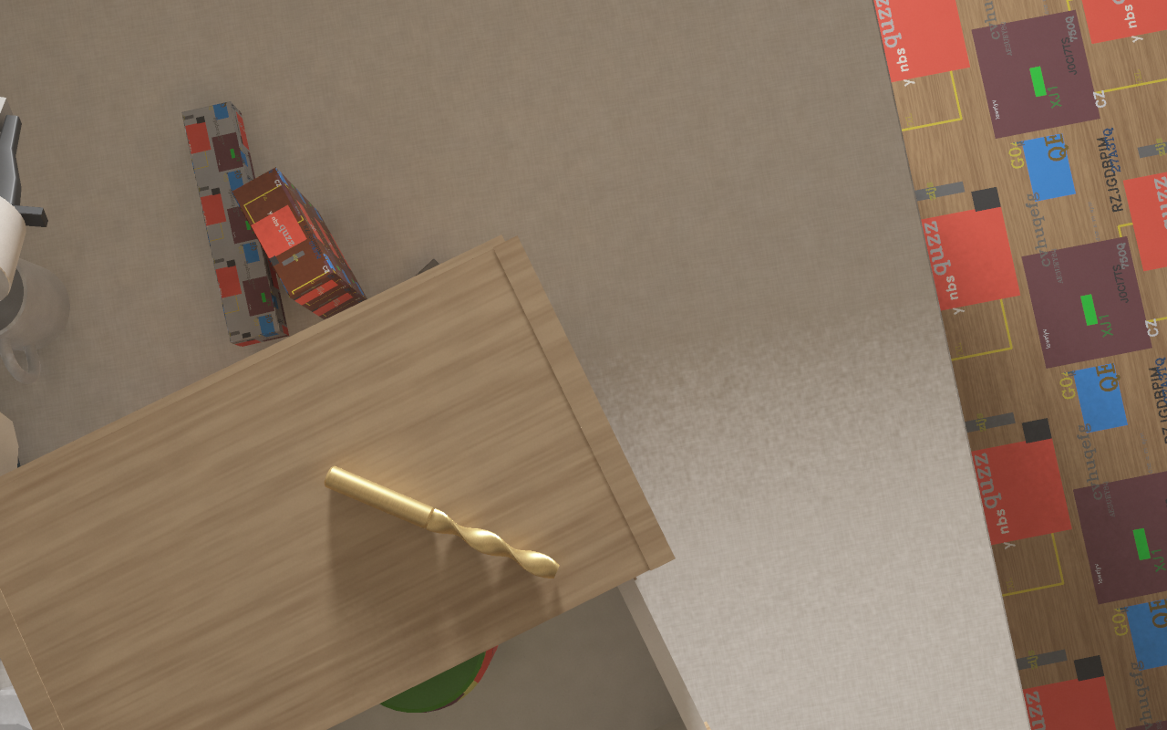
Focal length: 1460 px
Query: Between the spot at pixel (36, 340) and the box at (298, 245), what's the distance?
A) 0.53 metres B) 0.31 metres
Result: B) 0.31 metres
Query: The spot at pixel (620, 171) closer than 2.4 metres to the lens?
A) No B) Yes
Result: B) Yes
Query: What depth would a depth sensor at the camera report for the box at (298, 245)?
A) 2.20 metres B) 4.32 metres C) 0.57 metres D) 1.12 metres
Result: D) 1.12 metres
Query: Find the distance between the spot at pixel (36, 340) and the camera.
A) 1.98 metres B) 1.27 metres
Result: B) 1.27 metres
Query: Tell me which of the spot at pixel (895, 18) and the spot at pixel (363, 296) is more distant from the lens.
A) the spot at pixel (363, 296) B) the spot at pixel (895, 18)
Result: B) the spot at pixel (895, 18)
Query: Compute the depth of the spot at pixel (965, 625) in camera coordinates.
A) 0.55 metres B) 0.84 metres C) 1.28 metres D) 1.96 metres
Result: C) 1.28 metres
